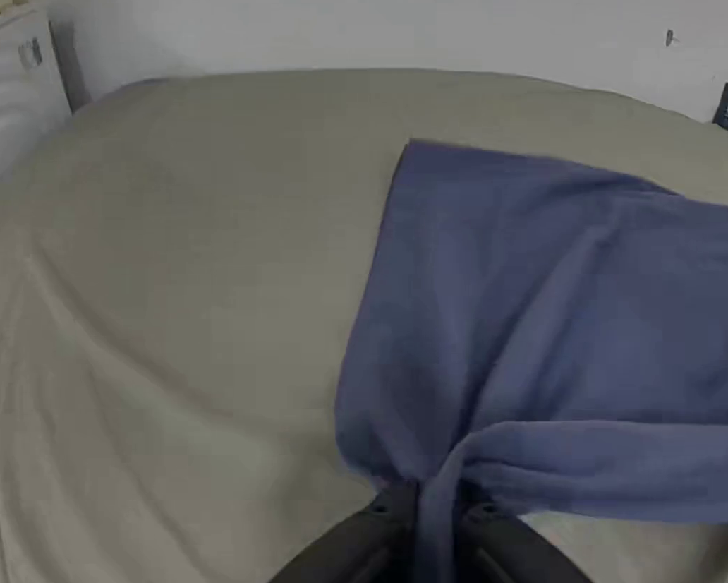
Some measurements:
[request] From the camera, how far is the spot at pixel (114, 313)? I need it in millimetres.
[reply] 285
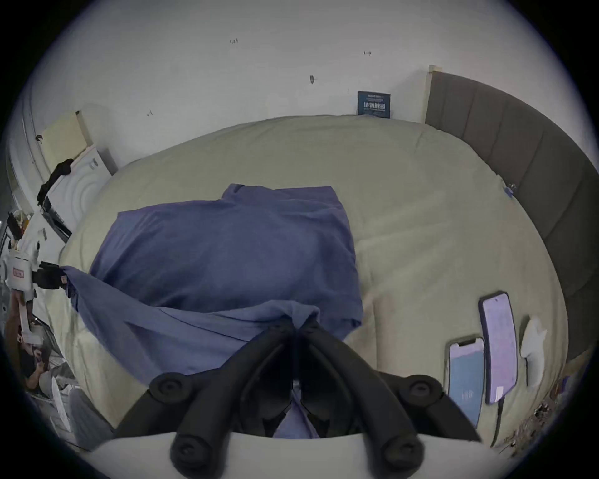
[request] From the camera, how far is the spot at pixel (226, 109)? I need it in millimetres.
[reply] 712
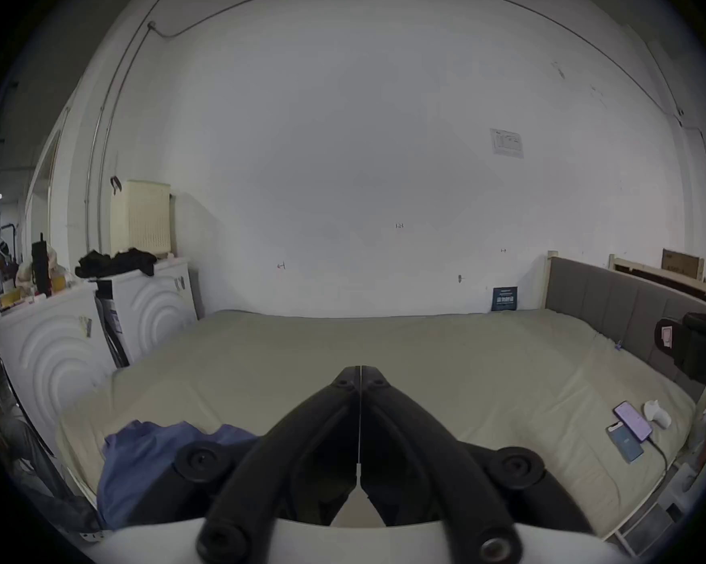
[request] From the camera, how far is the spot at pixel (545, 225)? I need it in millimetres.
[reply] 1032
